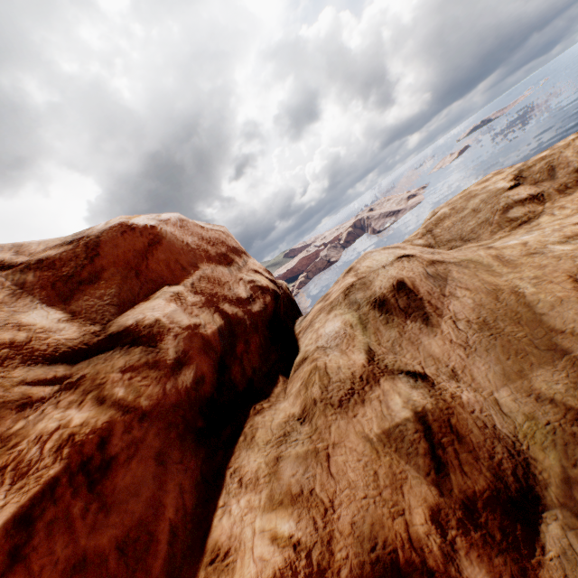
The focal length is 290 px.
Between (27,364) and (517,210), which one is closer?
(27,364)

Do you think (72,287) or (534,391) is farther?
(72,287)

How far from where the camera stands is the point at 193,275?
454cm

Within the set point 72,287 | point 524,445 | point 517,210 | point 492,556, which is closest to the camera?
point 492,556

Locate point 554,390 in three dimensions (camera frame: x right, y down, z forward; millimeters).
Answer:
(2572, 983, 2795)

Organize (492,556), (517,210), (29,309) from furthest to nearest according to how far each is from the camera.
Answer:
(517,210), (29,309), (492,556)

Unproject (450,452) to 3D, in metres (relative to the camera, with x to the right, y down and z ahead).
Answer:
(1.50, 1.52, 2.70)

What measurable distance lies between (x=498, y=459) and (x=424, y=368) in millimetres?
1175

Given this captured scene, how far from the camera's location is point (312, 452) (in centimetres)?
280

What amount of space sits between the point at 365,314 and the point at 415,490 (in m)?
2.47

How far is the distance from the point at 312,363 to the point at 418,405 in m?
1.35

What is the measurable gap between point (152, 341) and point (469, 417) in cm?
339

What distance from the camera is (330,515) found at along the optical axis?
239 centimetres

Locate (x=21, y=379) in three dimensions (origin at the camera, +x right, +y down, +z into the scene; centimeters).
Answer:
(-248, 84, 267)

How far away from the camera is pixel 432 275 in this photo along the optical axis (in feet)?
15.0

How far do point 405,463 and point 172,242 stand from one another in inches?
171

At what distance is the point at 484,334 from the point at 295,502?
2875 millimetres

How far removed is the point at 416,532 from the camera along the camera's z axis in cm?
231

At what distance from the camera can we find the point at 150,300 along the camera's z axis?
384 cm

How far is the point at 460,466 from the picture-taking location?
8.59 feet

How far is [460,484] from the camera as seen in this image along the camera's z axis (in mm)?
2537

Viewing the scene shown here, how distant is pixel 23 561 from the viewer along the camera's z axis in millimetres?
1790

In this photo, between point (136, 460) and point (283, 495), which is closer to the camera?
point (136, 460)
